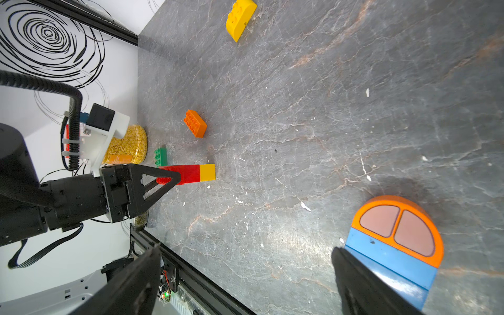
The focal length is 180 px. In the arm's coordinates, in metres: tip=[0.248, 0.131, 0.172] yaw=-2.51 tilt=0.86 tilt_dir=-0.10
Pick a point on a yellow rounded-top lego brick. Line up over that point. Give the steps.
Yellow rounded-top lego brick: at (239, 10)
Spot straight below the gripper: (334, 208)
Error right in the picture ≈ -0.136 m
Error up in the picture ≈ 0.302 m
Picture right, in the arm's axes = (cos(yaw), sin(yaw)) = (cos(-2.51), sin(-2.51)) = (-0.807, -0.590)
Picture up, in the arm's axes = (-sin(yaw), cos(yaw)) = (0.590, -0.807)
Move = error right · picture right + error up · picture up = -0.136 · (-0.807, -0.590) + 0.302 · (0.590, -0.807) = (0.288, -0.163) m
New position = tip + move = (0.248, 0.131) + (0.288, -0.163) = (0.536, -0.032) m
Length of the move = √(0.288² + (-0.163)²) = 0.331 m
Lined up to begin with (within 0.02 m)? 0.331 ≥ 0.02, so no
